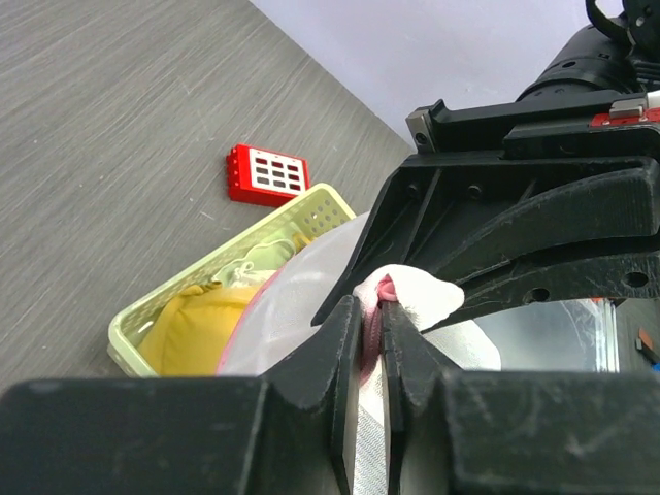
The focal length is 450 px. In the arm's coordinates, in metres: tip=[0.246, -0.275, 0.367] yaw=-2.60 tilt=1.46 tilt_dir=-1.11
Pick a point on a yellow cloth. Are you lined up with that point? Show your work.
Yellow cloth: pixel (182, 348)
Spot straight below the gripper: (142, 440)
Gap right in the image ≈ 0.008 m
Gap up in the image ≈ 0.076 m
Image right, in the arm's axes = (cos(yaw), sin(yaw)) = (cos(-2.60), sin(-2.60)) = (-0.857, -0.516)
Image up, in the arm's axes = (-sin(yaw), cos(yaw)) = (0.516, -0.857)
Move = gap right · image right + gap up · image up = 0.008 · (-0.857, -0.516) + 0.076 · (0.516, -0.857) = (0.032, -0.069) m
Goal = tip + move = (0.246, -0.275) + (0.032, -0.069) = (0.278, -0.344) m
Length of the move = √(0.032² + (-0.069)²) = 0.076 m
Lined up (within 0.02 m)? 0.076 ≥ 0.02, so no
